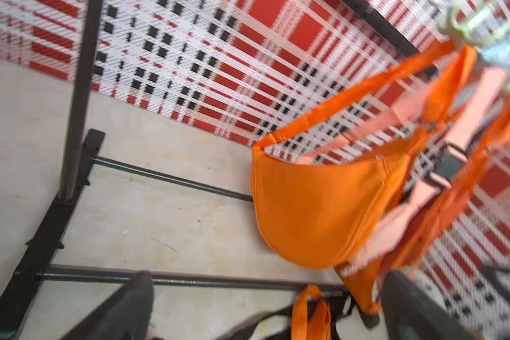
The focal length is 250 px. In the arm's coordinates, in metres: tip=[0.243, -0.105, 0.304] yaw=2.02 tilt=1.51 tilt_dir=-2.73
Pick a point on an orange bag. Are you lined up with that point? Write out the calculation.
Orange bag: pixel (320, 206)
Where the gripper would land, going straight down: below the picture
Offset right in the picture ≈ 0.186 m
Offset up in the picture ≈ 0.255 m
Picture right, in the arm's axes = (cos(yaw), sin(yaw)) = (cos(2.02), sin(2.02)) = (-0.434, 0.901)
Picture up, in the arm's axes = (-sin(yaw), cos(yaw)) = (-0.901, -0.434)
Move = offset right · picture right + offset up · picture up = 0.186 · (-0.434, 0.901) + 0.255 · (-0.901, -0.434) = (-0.310, 0.057) m
Target = tip + move = (0.243, -0.105) + (-0.310, 0.057) = (-0.067, -0.048) m
Length of the move = √((-0.310)² + 0.057²) = 0.315 m
Lined up (within 0.02 m)? 0.315 ≥ 0.02, so no
